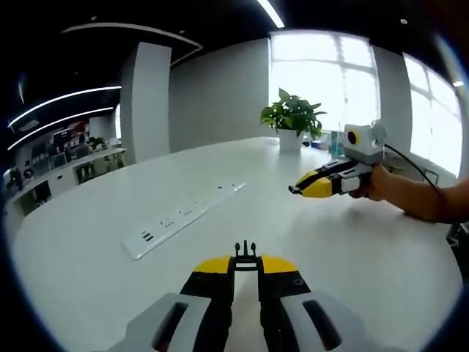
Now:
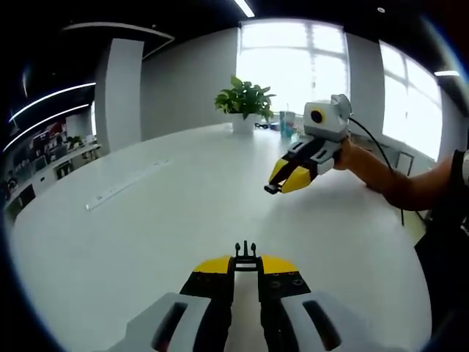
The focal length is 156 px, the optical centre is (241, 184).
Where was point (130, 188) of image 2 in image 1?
[201, 228]
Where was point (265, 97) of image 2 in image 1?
[314, 114]
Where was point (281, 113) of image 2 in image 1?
[334, 133]
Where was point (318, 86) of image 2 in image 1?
[350, 101]
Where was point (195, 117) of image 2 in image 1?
[226, 129]
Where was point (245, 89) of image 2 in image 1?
[297, 104]
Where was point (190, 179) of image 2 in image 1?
[286, 216]
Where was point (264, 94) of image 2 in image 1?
[313, 111]
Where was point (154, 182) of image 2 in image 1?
[238, 219]
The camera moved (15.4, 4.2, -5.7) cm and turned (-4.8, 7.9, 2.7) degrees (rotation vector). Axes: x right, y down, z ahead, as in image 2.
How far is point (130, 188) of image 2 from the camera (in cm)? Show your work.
In image 1: (201, 228)
Lens distortion: too large to triangulate
Estimated depth ≈ 27.5 cm
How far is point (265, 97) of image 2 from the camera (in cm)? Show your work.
In image 1: (314, 114)
Lens distortion: too large to triangulate
Estimated depth ≈ 83.6 cm
